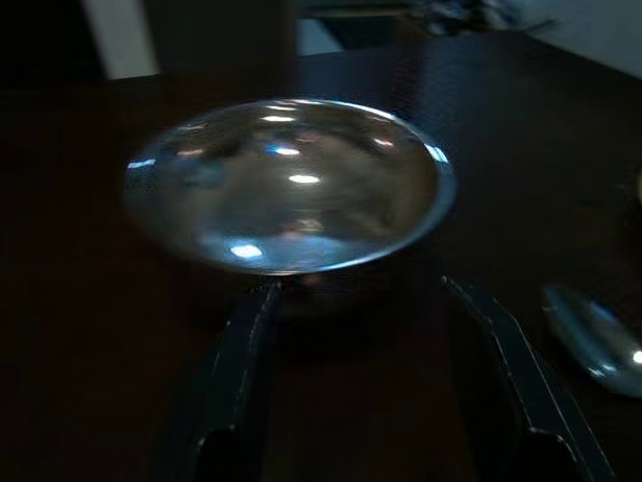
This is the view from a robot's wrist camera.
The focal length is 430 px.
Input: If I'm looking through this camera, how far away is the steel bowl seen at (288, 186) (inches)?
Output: 10.4
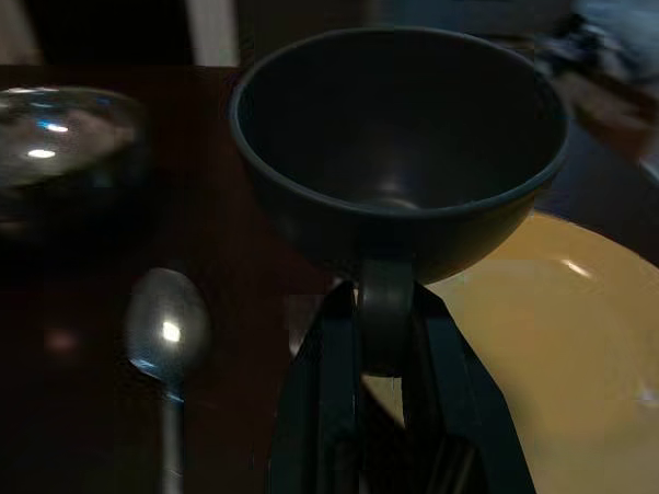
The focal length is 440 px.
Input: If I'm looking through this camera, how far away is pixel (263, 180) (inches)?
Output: 3.9
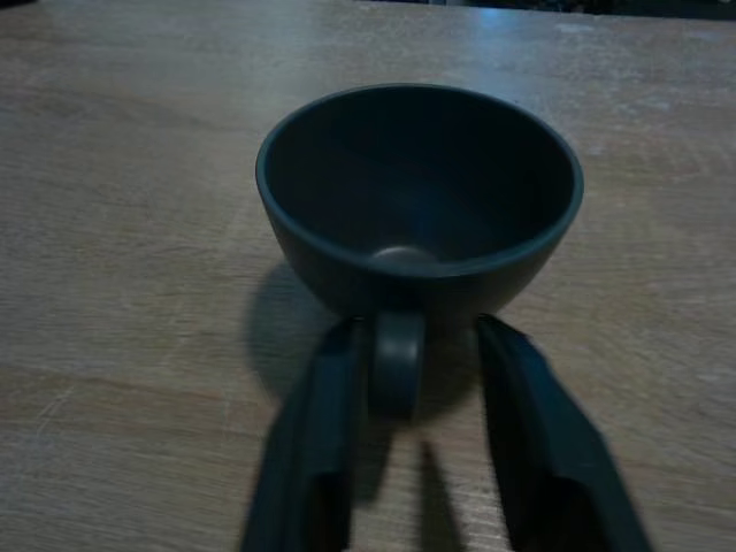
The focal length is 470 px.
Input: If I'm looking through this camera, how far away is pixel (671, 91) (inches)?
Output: 12.8
